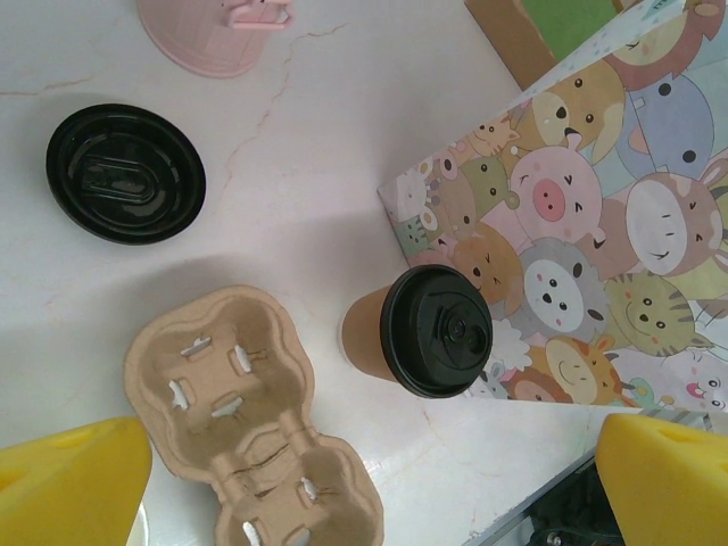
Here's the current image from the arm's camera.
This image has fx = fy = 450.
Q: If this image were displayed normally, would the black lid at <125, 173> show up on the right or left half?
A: Left.
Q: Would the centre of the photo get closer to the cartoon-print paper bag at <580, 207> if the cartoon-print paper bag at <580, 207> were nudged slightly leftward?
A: Yes.
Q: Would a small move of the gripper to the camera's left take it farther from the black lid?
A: No.
